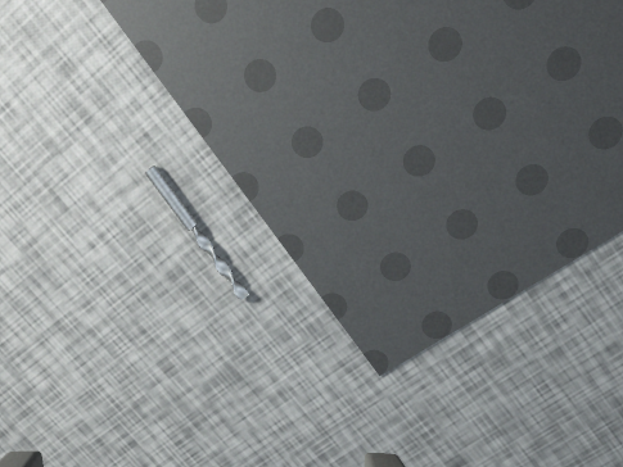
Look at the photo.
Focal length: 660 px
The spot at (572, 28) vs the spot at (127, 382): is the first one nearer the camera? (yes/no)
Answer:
yes
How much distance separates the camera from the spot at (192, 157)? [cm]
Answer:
26.9
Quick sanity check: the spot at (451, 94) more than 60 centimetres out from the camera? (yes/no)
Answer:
no
